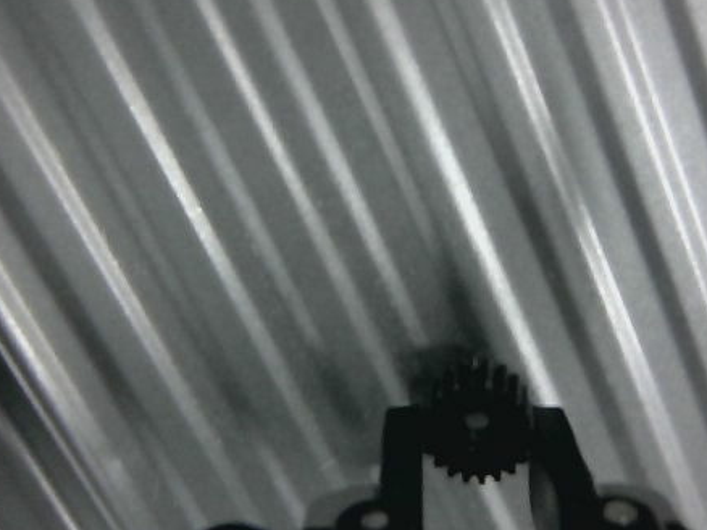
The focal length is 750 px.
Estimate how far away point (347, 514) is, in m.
0.11
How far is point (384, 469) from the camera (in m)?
0.13
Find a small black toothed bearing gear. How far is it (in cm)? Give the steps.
Pixel: (478, 411)
Endpoints: (477, 357), (477, 480)
Size in pixels = 480 − 357 = 123 px
True size ≈ 2.4 cm
Distance from the camera = focal length × true size / size in pixels = 750 × 2.4 / 123 = 14.6 cm
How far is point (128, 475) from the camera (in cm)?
16.4
